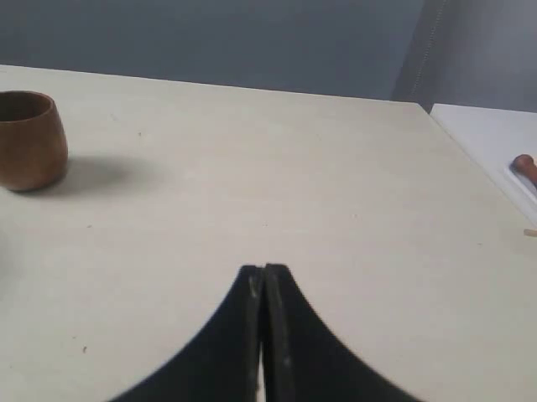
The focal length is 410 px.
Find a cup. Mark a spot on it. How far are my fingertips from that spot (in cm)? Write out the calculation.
Where the fingertips would meet: pixel (265, 293), depth ≈ 12.0 cm
Cup: pixel (32, 136), depth ≈ 35.8 cm
Ahead = object depth − fingertip depth = 35.8 − 12.0 = 23.8 cm
Right of the fingertips ≈ -20.1 cm
Down from the fingertips ≈ -7.3 cm
Distance = √(ahead² + right² + down²) = √(23.8² + (-20.1)² + (-7.3)²) = 32.0 cm
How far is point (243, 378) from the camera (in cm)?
6.5
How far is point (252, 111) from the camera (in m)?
0.603
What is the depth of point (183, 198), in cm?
41.8
